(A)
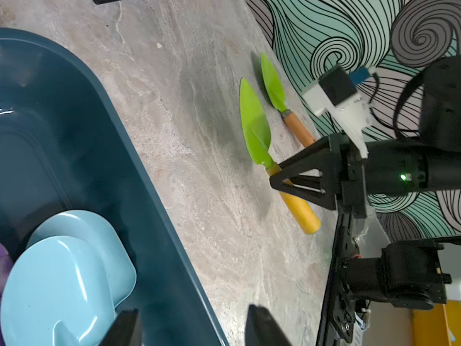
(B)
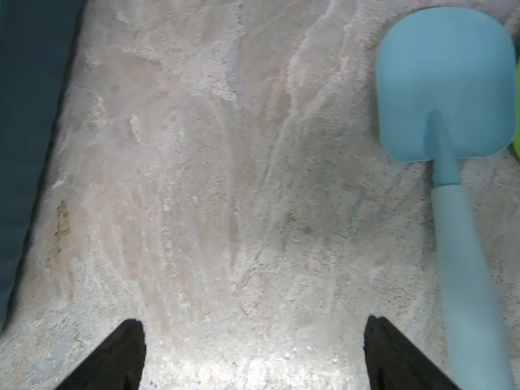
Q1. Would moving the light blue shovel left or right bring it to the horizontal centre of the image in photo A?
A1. right

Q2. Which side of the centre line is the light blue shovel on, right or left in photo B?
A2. right

